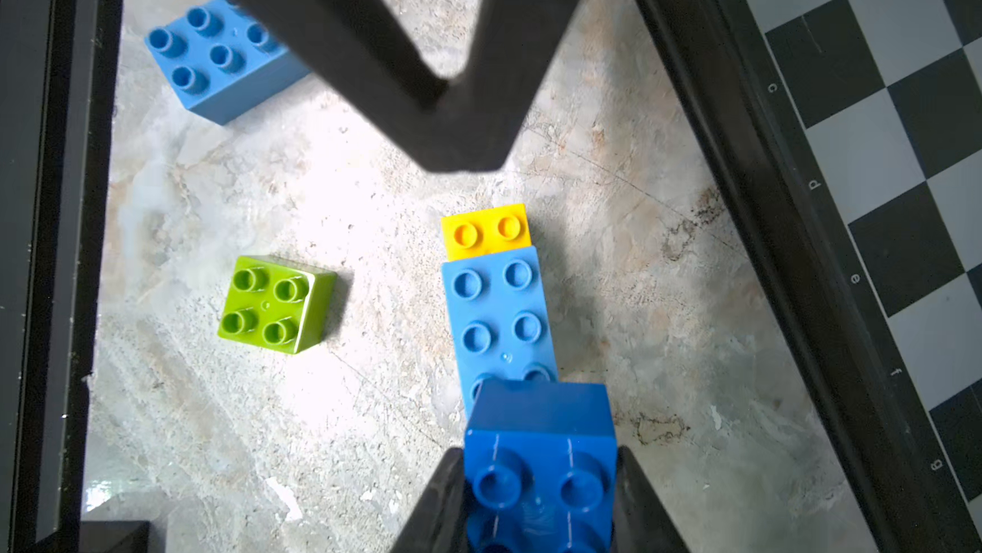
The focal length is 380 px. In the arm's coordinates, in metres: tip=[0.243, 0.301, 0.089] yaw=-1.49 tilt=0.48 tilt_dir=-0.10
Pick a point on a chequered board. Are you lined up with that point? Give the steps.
Chequered board: pixel (907, 12)
Going straight down, the gripper lands at: (534, 466)
Error right in the picture ≈ 0.156 m
Error up in the picture ≈ 0.142 m
Picture right, in the arm's axes = (cos(yaw), sin(yaw)) = (cos(-1.49), sin(-1.49)) = (0.081, -0.997)
Picture up, in the arm's axes = (-sin(yaw), cos(yaw)) = (0.997, 0.081)
Move = error right * picture right + error up * picture up = 0.156 * (0.081, -0.997) + 0.142 * (0.997, 0.081) = (0.154, -0.144) m
Target = tip + move = (0.243, 0.301) + (0.154, -0.144) = (0.397, 0.157) m
Length of the move = sqrt(0.154^2 + (-0.144)^2) = 0.211 m
Lined up (within 0.02 m)? 0.211 >= 0.02, so no
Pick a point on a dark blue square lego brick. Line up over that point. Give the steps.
Dark blue square lego brick: pixel (226, 66)
Going straight down, the gripper lands at: (534, 466)
Error right in the picture ≈ -0.116 m
Error up in the picture ≈ 0.117 m
Picture right, in the arm's axes = (cos(yaw), sin(yaw)) = (cos(-1.49), sin(-1.49)) = (0.081, -0.997)
Picture up, in the arm's axes = (-sin(yaw), cos(yaw)) = (0.997, 0.081)
Move = error right * picture right + error up * picture up = -0.116 * (0.081, -0.997) + 0.117 * (0.997, 0.081) = (0.107, 0.125) m
Target = tip + move = (0.243, 0.301) + (0.107, 0.125) = (0.350, 0.426) m
Length of the move = sqrt(0.107^2 + 0.125^2) = 0.165 m
Lined up before moving (within 0.02 m)? 0.165 >= 0.02, so no
